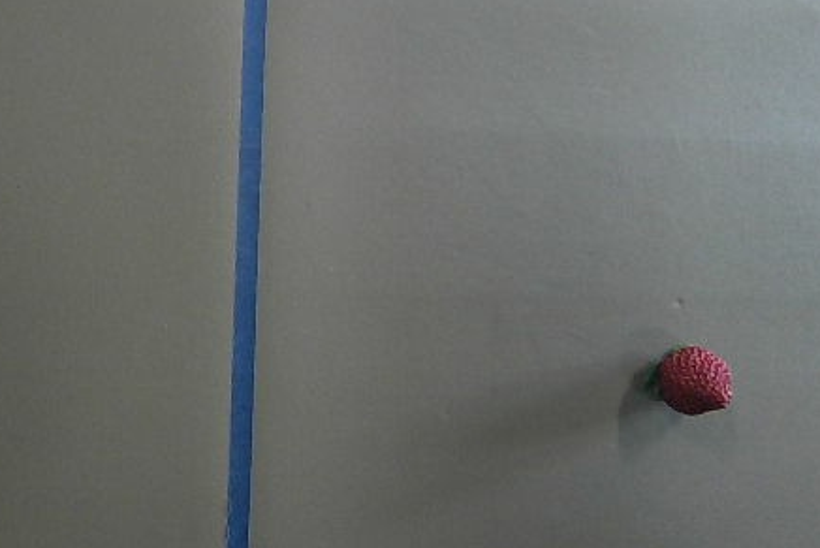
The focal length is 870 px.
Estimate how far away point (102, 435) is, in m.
0.374
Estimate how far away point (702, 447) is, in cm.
41.5
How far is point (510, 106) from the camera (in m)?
0.404
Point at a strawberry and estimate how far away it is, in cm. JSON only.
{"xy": [693, 377], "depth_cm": 38.6}
